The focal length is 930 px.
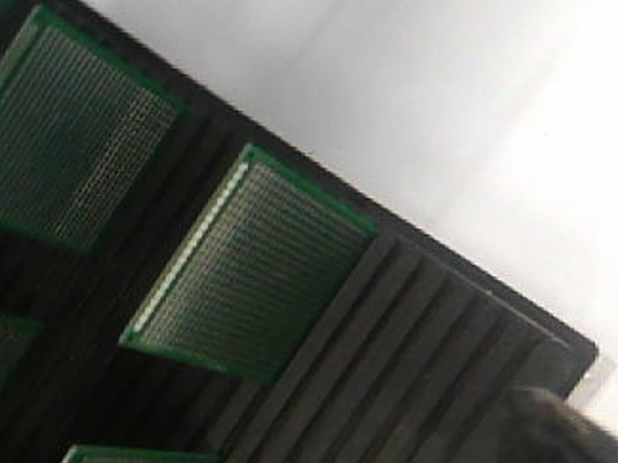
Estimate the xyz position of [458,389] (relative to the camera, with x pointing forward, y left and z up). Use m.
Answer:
(0.289, -0.045, -0.048)

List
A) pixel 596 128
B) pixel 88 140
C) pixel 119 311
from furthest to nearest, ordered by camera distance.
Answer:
pixel 596 128
pixel 119 311
pixel 88 140

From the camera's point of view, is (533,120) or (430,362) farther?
(533,120)

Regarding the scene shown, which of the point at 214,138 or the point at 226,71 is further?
the point at 226,71

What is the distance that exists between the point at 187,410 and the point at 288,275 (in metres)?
0.06

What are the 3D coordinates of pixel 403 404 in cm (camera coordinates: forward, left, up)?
(29.1, -2.9, -5.3)

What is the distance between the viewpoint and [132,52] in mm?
340

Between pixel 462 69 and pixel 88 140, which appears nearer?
pixel 88 140

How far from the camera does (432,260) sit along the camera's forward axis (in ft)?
0.97

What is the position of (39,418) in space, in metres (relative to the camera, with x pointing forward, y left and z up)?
(0.308, 0.091, -0.063)

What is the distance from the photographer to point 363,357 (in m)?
0.29

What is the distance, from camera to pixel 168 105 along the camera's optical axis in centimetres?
30.5

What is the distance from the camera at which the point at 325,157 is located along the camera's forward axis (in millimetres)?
339

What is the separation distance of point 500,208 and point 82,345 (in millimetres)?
150

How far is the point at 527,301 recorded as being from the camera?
12.67 inches

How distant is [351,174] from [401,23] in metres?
0.06

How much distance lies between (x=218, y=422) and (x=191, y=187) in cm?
7.7

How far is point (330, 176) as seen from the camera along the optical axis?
1.090 ft

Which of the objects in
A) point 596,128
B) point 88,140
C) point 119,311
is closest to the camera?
point 88,140

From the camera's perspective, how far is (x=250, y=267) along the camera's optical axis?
0.26 meters

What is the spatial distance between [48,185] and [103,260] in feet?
0.13

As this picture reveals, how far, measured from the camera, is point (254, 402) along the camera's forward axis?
0.978ft

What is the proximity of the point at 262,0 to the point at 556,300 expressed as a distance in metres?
0.15
